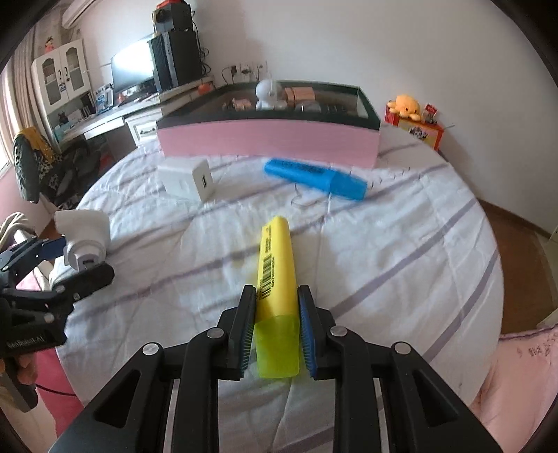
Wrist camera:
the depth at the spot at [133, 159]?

271mm

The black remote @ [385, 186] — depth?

No black remote visible

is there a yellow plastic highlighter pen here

Yes

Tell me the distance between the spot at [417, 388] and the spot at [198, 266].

139mm

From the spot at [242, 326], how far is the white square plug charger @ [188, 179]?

139mm

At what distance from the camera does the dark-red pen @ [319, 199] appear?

Not in frame

